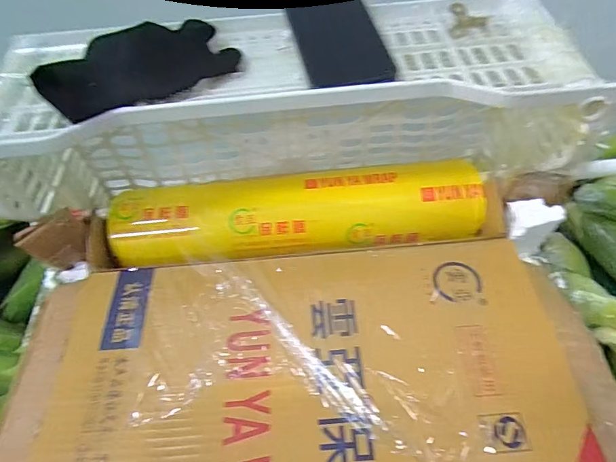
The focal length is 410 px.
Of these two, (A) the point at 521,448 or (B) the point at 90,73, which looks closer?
(A) the point at 521,448

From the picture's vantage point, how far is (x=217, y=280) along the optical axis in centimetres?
39.1

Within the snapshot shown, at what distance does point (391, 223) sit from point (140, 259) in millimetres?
272

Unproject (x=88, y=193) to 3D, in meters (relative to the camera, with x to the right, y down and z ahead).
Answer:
(-0.267, -0.046, 0.498)

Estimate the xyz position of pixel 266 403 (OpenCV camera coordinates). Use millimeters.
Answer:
(-33, 138, 327)

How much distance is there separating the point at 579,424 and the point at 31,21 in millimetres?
1330

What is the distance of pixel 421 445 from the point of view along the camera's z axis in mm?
304

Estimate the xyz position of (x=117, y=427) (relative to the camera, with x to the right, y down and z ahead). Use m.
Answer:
(-0.150, 0.155, 0.322)

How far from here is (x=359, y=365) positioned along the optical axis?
341 mm

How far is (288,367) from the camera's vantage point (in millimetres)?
345

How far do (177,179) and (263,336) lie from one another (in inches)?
10.30

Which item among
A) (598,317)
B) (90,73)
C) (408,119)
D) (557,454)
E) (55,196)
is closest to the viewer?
(557,454)

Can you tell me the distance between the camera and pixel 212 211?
451 millimetres

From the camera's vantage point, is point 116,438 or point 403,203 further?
point 403,203

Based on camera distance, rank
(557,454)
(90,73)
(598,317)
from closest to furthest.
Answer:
(557,454), (90,73), (598,317)

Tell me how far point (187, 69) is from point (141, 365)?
10.11 inches

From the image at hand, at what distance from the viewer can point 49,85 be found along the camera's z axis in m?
0.321

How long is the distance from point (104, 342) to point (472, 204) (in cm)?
39.3

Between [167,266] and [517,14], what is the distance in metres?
0.417

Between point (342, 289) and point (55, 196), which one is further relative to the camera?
point (55, 196)

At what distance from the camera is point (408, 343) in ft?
1.152

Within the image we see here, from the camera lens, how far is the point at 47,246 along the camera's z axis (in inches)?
16.24

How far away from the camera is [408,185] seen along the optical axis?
454mm
